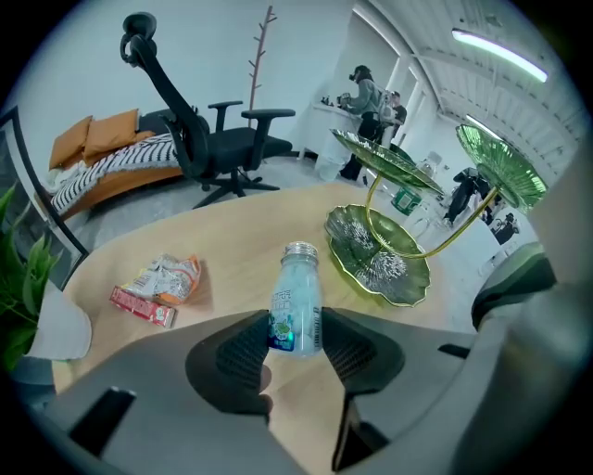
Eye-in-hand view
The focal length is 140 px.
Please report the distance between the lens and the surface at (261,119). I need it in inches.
18.1
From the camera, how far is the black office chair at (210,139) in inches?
25.1
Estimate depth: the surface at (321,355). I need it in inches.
5.6
